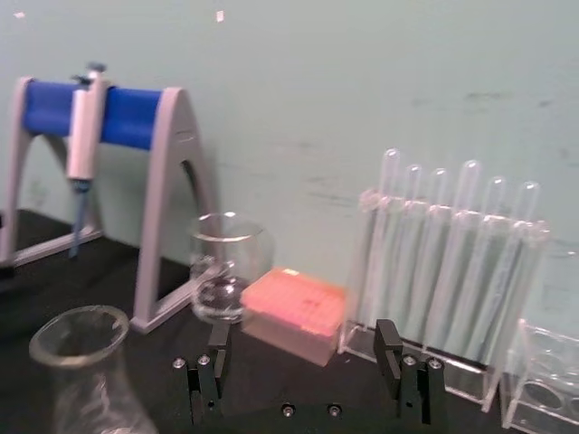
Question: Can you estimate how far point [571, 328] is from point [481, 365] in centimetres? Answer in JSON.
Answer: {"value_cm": 9.6}

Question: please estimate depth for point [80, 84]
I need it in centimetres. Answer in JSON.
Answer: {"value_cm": 40.3}

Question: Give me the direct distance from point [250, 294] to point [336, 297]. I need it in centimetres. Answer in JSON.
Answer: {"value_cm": 10.1}

